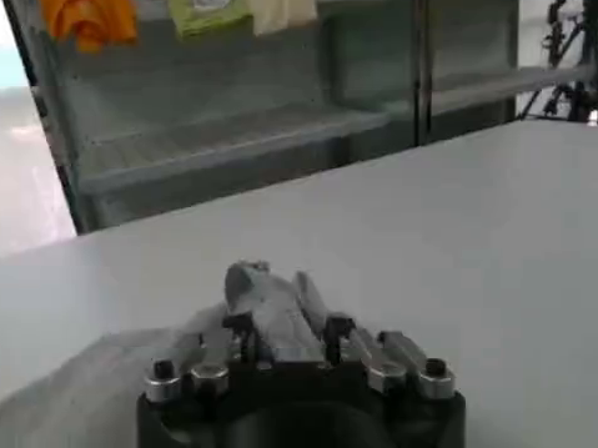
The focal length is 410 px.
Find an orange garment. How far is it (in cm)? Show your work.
Location: (88, 13)
Edges: (45, 20), (135, 20)
Size in pixels = 135 − 45 = 90 px
Physical size ≈ 18.3 cm
Distance from the camera = focal length × physical size ÷ size in pixels = 410 × 18.3 ÷ 90 = 83.4 cm
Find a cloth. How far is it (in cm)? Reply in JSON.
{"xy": [274, 15], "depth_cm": 102.5}
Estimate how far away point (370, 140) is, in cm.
141.4
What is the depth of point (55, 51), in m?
1.195
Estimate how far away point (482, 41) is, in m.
1.790
